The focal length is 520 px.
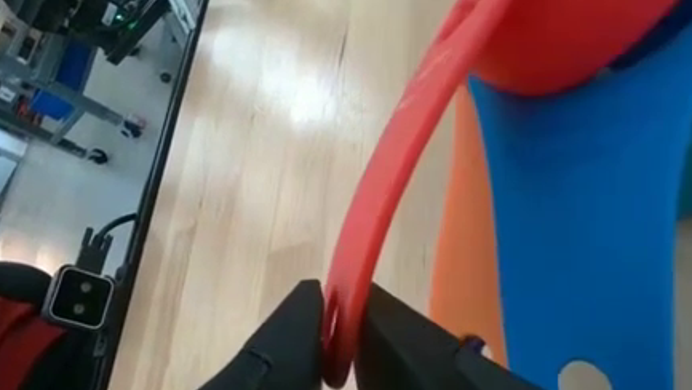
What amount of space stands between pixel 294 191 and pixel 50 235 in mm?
2946

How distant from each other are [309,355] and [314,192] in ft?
0.712

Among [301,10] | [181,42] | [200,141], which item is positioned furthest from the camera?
[181,42]

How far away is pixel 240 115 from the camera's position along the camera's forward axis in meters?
0.397

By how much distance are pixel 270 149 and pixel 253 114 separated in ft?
0.173

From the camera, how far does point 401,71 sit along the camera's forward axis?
27.7 centimetres

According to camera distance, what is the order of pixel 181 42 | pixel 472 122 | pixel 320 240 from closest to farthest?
pixel 472 122 < pixel 320 240 < pixel 181 42

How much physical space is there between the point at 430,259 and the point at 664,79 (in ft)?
0.383

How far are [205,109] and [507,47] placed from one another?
1.248 feet

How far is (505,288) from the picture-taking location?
117mm

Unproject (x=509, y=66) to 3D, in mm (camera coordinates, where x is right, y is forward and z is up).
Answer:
(35, 118, 27)

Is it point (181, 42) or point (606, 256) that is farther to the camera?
point (181, 42)

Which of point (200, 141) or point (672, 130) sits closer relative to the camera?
point (672, 130)

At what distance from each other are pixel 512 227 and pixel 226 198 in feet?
0.890

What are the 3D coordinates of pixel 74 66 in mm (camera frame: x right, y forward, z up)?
(-1562, 2875, 742)

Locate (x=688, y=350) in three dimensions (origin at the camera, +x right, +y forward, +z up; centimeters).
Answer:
(8.7, 14.0, -4.0)

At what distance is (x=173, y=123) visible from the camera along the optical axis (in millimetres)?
506

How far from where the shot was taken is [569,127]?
0.116 metres

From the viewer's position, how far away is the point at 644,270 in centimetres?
10.2

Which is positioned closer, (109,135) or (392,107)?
(392,107)

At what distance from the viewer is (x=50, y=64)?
9.046 ft

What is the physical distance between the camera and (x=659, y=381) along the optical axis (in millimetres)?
99

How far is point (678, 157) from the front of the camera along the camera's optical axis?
10.4cm
